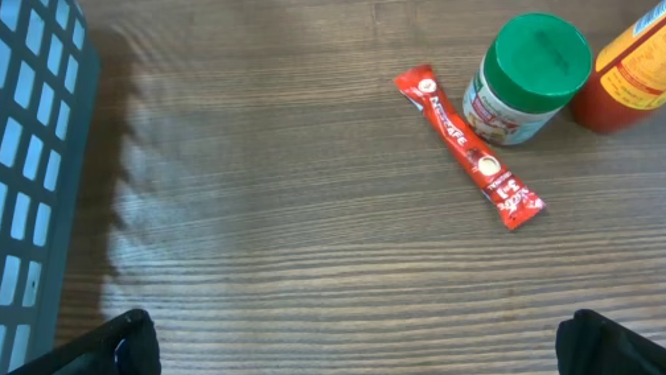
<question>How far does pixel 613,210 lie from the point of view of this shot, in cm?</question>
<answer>About 32.2 cm from the camera.</answer>
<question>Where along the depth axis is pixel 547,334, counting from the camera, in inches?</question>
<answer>Looks like 11.7 in.</answer>
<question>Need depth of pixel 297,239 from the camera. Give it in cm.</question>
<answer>Close to 32.6 cm.</answer>
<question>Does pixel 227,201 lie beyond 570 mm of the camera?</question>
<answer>No</answer>
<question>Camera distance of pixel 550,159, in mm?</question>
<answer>About 337 mm from the camera.</answer>
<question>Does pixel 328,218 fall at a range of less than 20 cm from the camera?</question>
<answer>No</answer>
